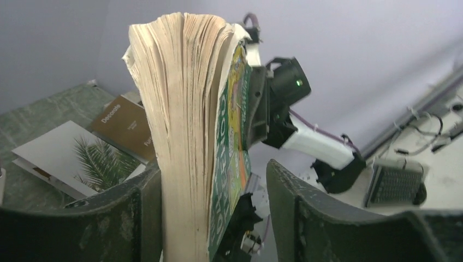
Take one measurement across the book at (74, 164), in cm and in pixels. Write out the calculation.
Actual size ≈ 17.5 cm
Edge pixels: (60, 189), (92, 134)
Size in the image = √((92 − 60)² + (189 − 134)²) = 64 px
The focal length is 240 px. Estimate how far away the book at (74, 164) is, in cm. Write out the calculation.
Depth = focal length × actual size / size in the image = 240 × 17.5 / 64 = 65.6 cm
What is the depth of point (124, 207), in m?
0.073
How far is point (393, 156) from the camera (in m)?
0.743
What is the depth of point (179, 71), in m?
0.099
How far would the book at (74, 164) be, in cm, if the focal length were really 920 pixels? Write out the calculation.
Depth = focal length × actual size / size in the image = 920 × 17.5 / 64 = 251.6 cm
